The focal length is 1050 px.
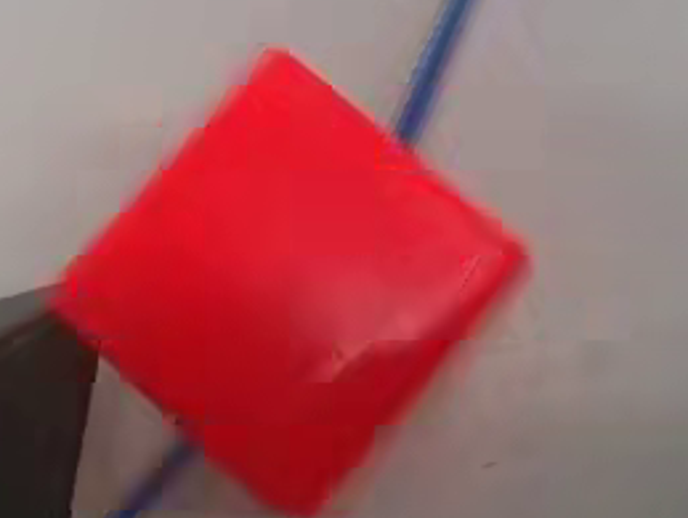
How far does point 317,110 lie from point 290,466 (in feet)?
0.10

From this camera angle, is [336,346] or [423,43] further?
[423,43]

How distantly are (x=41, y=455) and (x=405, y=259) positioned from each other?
3.2 centimetres

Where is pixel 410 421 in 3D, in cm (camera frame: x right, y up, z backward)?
(0.7, -1.6, -10.4)

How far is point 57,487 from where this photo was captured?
83 millimetres

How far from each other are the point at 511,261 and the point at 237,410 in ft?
0.08

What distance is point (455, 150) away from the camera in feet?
0.35

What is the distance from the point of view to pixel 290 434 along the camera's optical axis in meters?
0.08

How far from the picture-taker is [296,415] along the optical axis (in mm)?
84

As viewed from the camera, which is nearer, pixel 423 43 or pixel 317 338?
pixel 317 338

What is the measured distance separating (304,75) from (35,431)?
35 mm

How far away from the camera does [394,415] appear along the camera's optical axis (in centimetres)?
8.5

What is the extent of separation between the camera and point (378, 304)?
8.4 cm

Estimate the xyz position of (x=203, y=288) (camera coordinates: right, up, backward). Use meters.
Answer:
(-0.011, -0.002, -0.085)

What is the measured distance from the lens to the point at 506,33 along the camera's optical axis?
108mm

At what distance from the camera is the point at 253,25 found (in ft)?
0.36

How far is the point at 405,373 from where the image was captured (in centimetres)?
8.4

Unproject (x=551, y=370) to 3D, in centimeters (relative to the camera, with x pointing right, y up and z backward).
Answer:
(2.1, -1.1, -10.4)

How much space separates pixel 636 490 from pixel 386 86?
0.05 m
